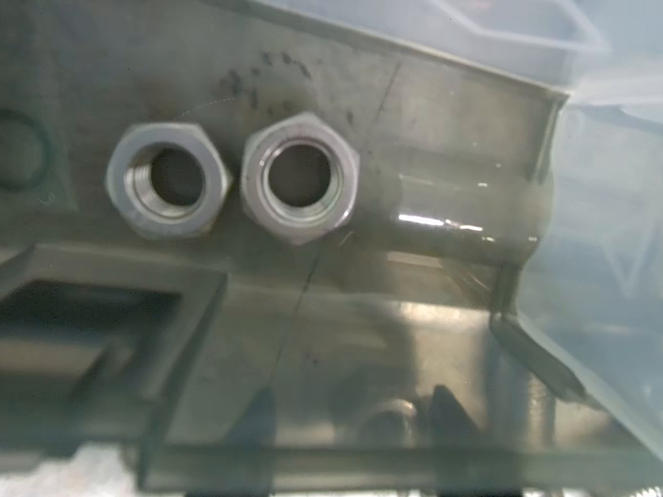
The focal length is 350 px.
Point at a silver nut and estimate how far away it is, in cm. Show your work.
Location: (330, 219)
Edges: (243, 206), (356, 152)
Span in the image = sqrt((356 - 243)^2 + (206 - 152)^2) = 125 px
Physical span ≈ 2.5 cm
Depth = focal length * physical span / span in the image = 350 * 2.5 / 125 = 7.0 cm
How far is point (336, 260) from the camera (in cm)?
9.0
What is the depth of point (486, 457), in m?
0.05
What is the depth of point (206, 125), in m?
0.08
